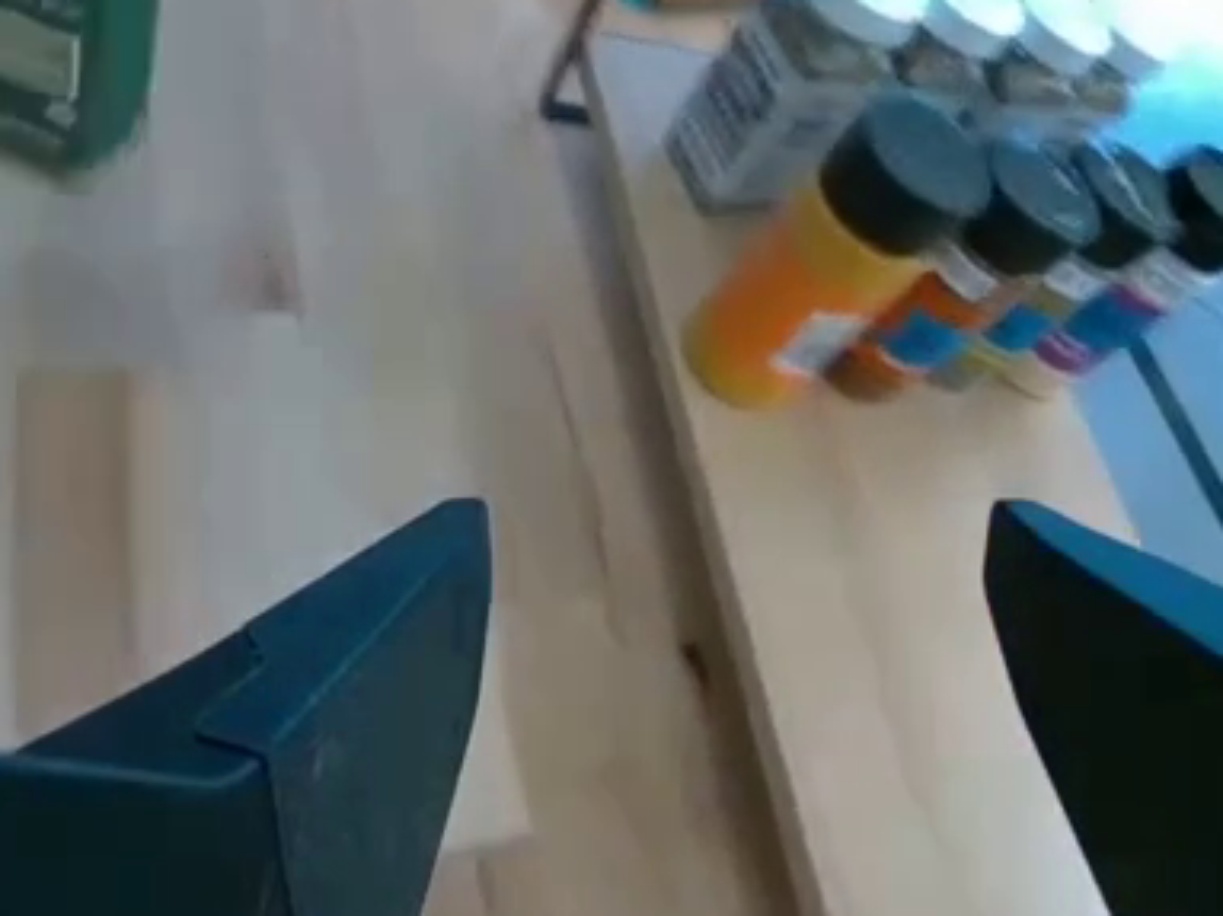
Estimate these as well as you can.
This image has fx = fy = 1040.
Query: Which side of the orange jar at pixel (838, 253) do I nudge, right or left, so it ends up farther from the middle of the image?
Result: left
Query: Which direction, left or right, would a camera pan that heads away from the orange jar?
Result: left
